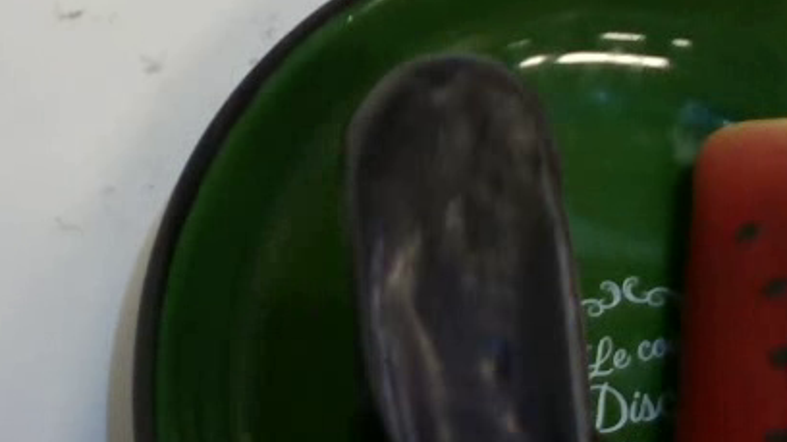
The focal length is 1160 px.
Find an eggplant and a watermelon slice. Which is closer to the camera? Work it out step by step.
Eggplant: at (473, 375), depth ≈ 16.1 cm
Watermelon slice: at (780, 317), depth ≈ 25.1 cm
Depths: 16.1 < 25.1
Closer to the camera: eggplant
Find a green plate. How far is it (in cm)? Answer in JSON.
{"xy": [242, 317], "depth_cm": 25.6}
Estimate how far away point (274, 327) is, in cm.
26.1
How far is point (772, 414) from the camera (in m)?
0.243
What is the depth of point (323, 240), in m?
0.269
